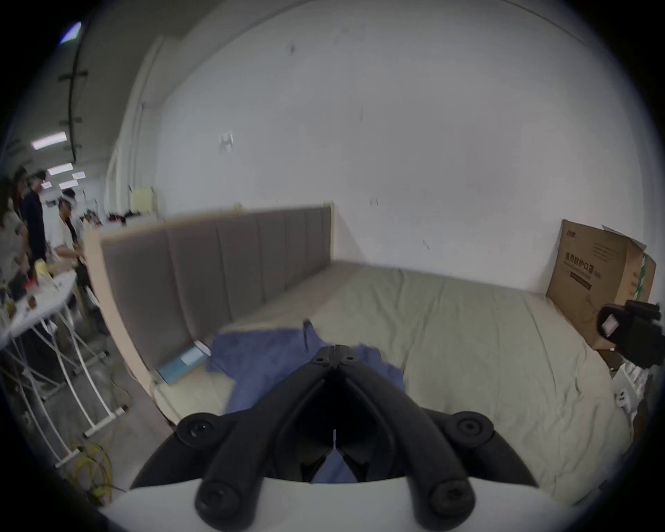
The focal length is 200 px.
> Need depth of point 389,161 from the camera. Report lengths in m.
Depth: 0.991 metres.
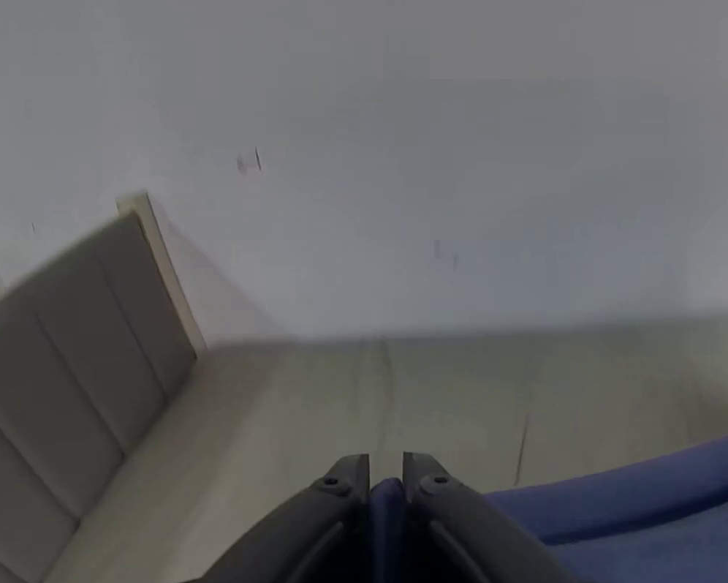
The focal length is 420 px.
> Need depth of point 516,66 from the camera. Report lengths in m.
Depth: 0.552 metres.
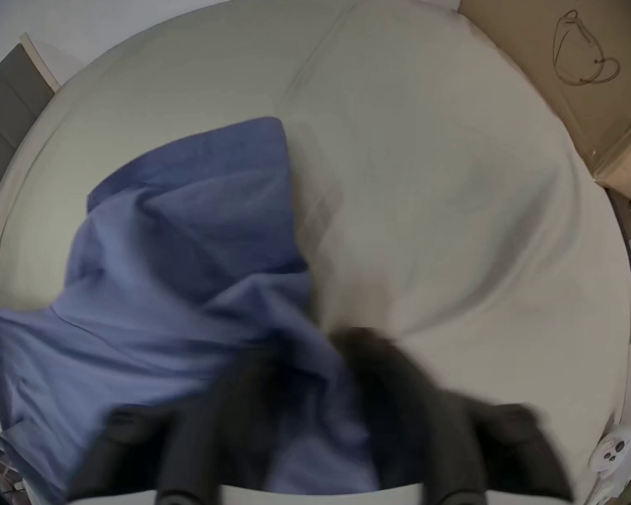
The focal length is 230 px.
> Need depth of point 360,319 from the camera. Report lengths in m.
Depth: 0.107 metres.
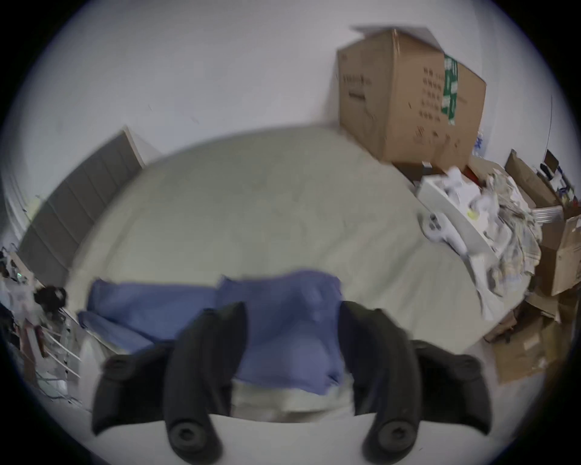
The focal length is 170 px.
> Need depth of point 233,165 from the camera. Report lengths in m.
Depth: 0.601 metres.
